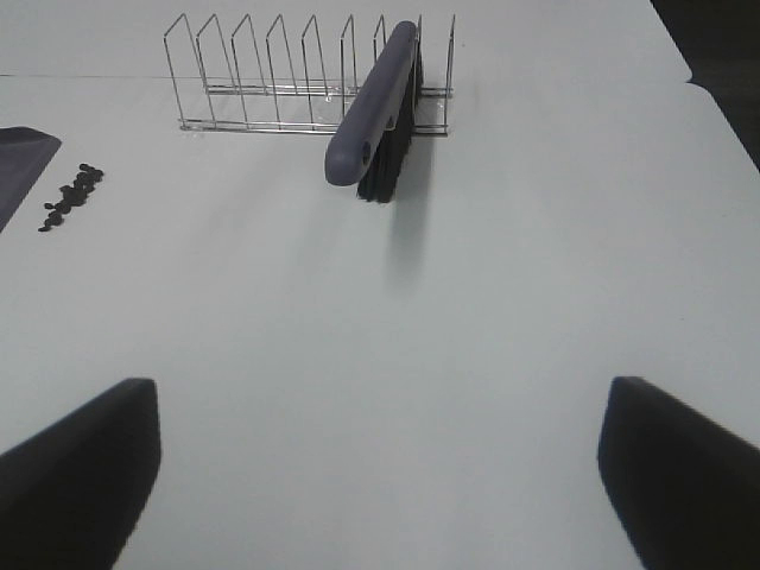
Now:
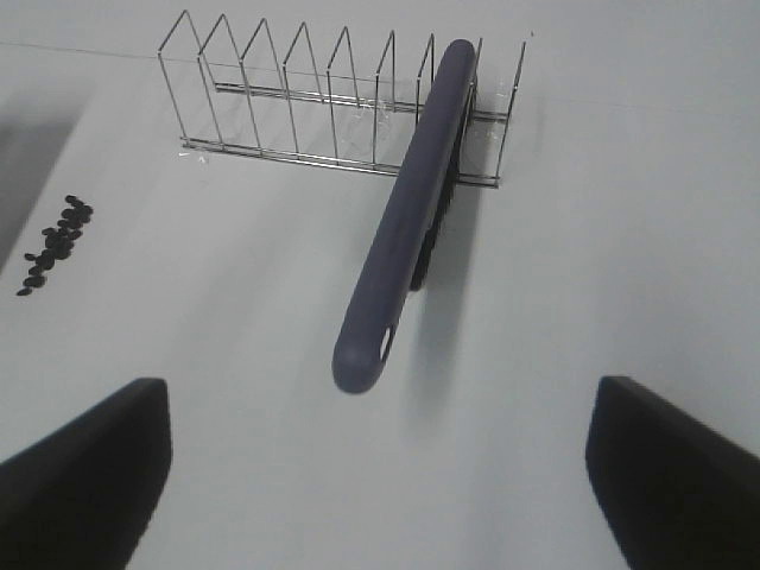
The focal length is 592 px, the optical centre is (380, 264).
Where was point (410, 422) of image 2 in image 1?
[393, 282]
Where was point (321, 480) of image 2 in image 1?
[320, 326]
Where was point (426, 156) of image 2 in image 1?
[385, 70]
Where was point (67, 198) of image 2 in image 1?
[80, 166]
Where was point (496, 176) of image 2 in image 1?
[445, 124]
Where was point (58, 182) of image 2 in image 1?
[72, 157]
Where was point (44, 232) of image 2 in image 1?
[61, 188]
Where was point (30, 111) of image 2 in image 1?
[44, 115]
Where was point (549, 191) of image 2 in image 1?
[491, 133]
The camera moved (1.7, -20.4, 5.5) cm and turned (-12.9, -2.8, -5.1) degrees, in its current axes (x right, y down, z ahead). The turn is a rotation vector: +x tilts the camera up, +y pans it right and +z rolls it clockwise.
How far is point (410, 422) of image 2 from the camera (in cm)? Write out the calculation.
Match in image 1: (393, 282)
Lens distortion: small
Corrected for the turn = (393, 282) rotated by (12.9, 2.8, 5.1) degrees = (427, 150)
Parallax in y = 150 - 422 = -272 px
Pixels from centre = 150 - 264 = -114 px
Depth = (focal length * move down - pixels from centre * move ahead) / parallax = (592 * (-20.4) - (-114) * 5.5) / (-272) = (-12076.8 - (-627)) / (-272) = -11449.8 / (-272) = 42.1 cm
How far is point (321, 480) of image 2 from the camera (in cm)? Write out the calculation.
Match in image 1: (320, 326)
Lens distortion: small
Corrected for the turn = (320, 326) rotated by (12.9, 2.8, 5.1) degrees = (350, 188)
Parallax in y = 188 - 480 = -292 px
Pixels from centre = 188 - 264 = -76 px
Depth = (focal length * move down - pixels from centre * move ahead) / parallax = (592 * (-20.4) - (-76) * 5.5) / (-292) = (-12076.8 - (-418)) / (-292) = -11658.8 / (-292) = 39.9 cm
